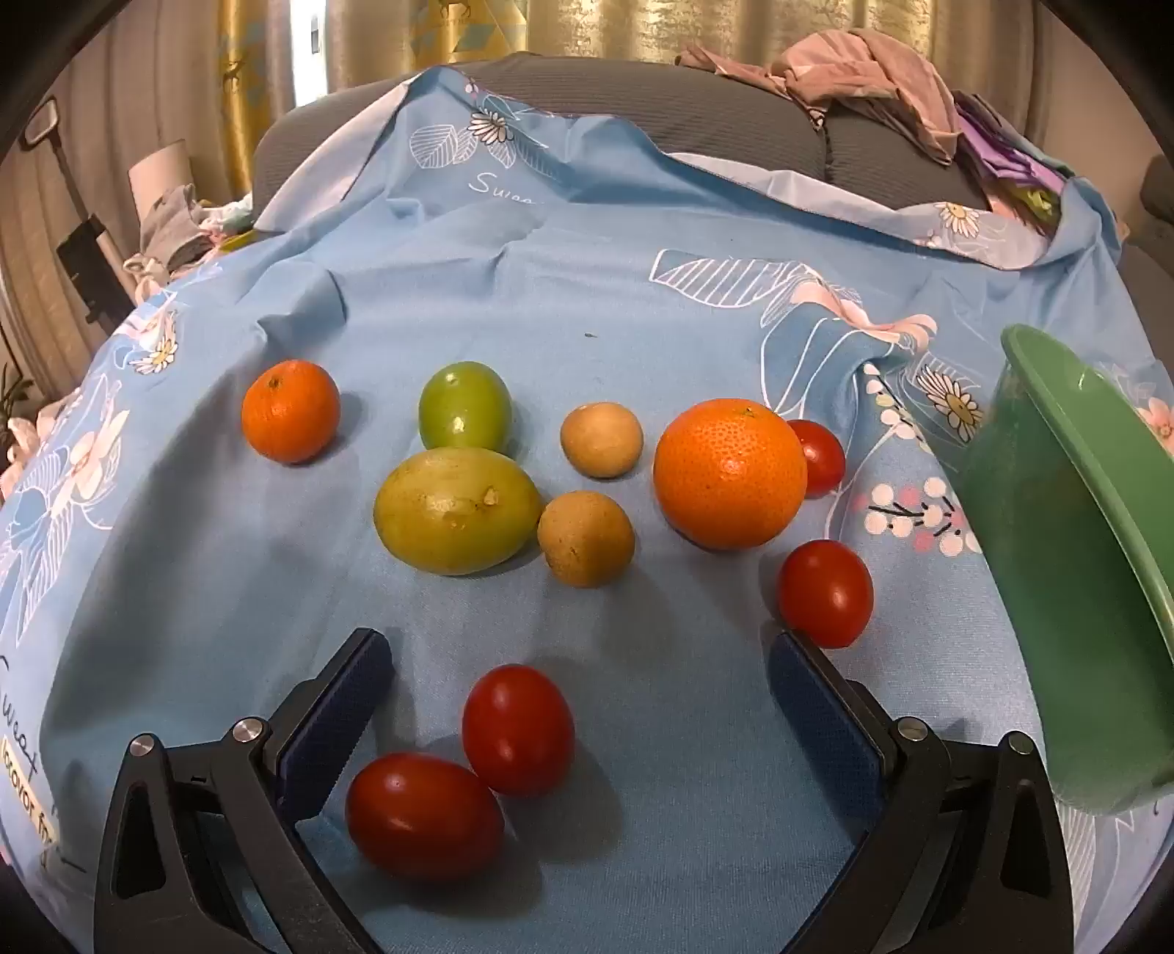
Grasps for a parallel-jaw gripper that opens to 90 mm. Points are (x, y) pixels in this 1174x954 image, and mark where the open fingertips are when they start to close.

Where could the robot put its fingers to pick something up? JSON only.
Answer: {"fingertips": [[233, 469], [363, 388]]}

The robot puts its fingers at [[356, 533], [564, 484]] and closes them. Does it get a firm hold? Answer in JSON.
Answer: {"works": true}

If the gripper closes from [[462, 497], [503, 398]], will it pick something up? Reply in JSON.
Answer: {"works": false, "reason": "finger_hits_object"}

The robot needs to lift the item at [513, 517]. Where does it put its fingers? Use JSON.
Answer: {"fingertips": [[494, 645], [517, 454]]}

